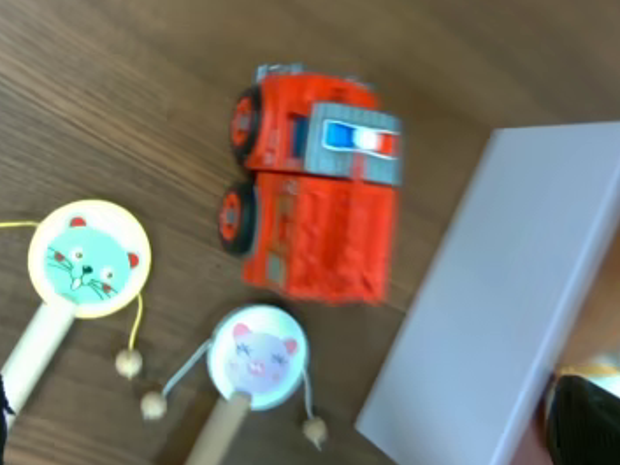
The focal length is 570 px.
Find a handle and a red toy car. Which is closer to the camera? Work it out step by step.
Handle: pixel (222, 427), depth ≈ 26.5 cm
Red toy car: pixel (308, 220), depth ≈ 21.7 cm
Comparison: 21.7 < 26.5
Closer: red toy car
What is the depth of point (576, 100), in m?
0.360
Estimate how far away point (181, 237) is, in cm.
26.6
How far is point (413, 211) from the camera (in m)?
0.316
